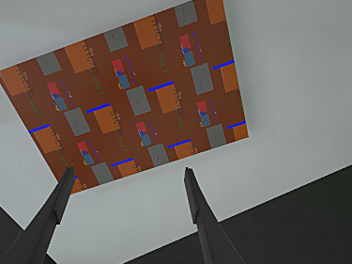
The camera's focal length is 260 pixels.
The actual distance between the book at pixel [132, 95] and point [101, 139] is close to 2 inches.
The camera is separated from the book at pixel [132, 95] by 10 inches.
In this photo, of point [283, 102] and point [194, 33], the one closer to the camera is point [194, 33].
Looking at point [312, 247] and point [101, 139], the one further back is point [312, 247].
